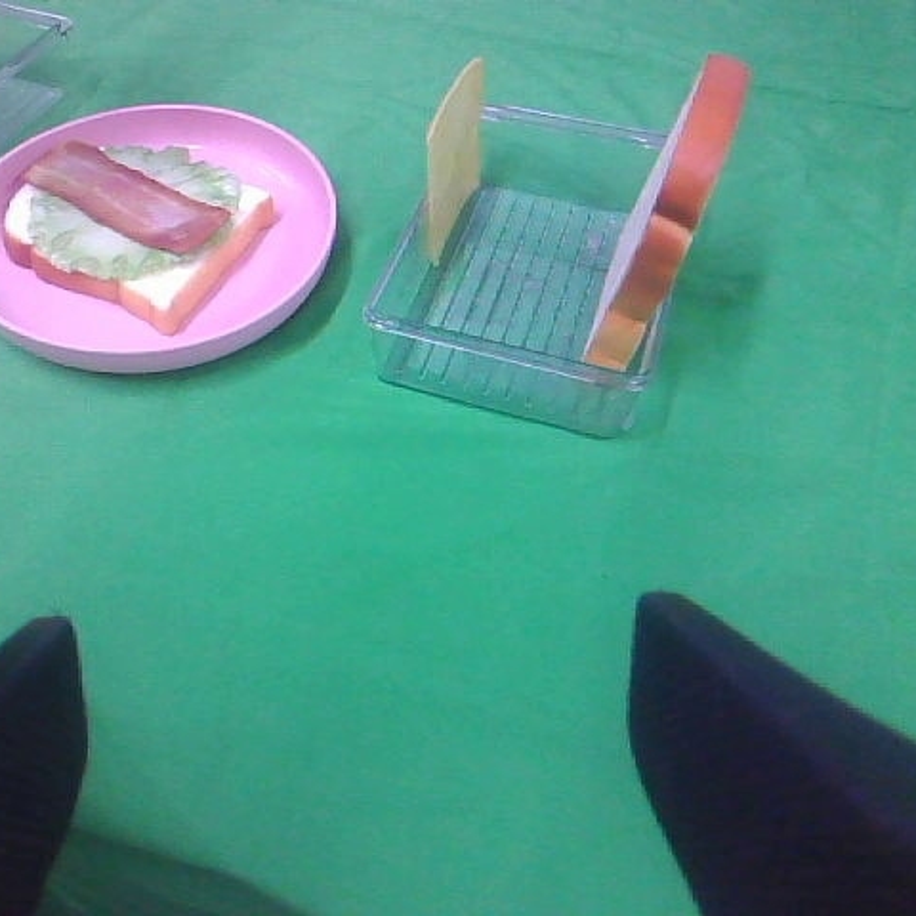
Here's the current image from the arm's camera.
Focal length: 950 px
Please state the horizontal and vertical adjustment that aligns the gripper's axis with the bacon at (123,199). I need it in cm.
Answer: left 10.9 and up 0.1
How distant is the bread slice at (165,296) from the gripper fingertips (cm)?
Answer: 38.9
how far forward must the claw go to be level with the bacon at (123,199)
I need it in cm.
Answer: 42.5
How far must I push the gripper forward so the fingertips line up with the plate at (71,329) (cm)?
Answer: 38.5
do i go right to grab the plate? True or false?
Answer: False
